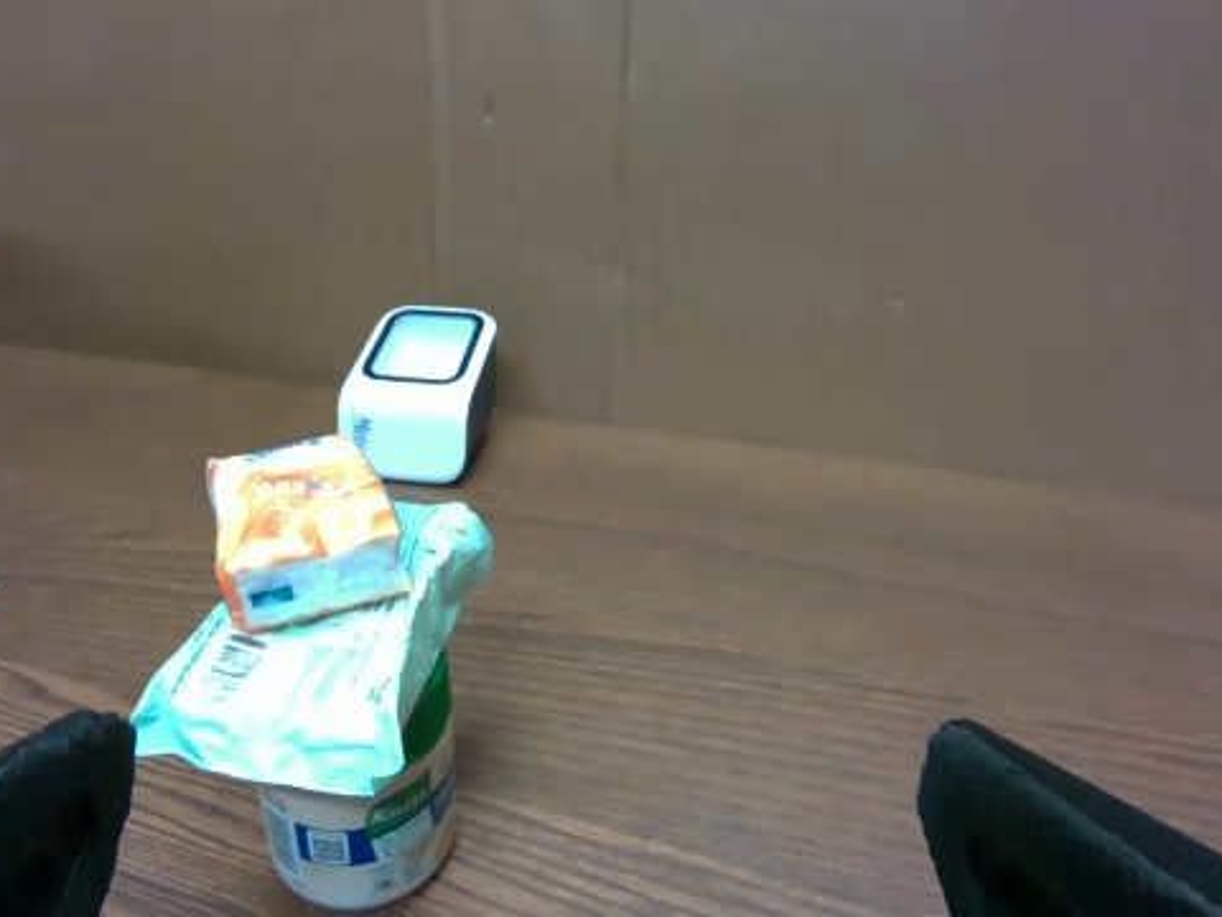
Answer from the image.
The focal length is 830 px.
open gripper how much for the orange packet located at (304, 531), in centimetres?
Around 5.2 cm.
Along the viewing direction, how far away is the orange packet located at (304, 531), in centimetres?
Around 24.5 cm.
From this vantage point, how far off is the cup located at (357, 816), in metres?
Around 0.251 m.
